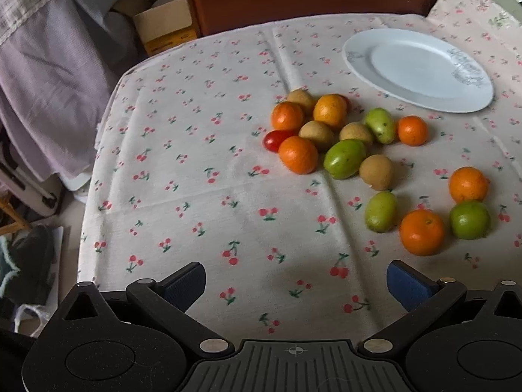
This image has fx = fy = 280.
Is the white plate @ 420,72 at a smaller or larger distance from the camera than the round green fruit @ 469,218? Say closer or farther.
farther

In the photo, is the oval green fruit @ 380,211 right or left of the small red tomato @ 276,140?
right

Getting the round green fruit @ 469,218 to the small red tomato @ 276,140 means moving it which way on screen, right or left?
left

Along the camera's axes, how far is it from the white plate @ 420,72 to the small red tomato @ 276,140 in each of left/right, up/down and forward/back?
left: 17.5 cm, then down: 11.0 cm, then back: 7.3 cm

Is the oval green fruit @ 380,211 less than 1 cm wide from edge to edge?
no

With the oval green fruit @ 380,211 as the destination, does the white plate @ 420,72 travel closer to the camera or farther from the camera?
closer

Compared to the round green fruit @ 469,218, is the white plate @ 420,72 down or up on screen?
up

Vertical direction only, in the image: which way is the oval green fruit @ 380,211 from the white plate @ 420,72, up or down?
down

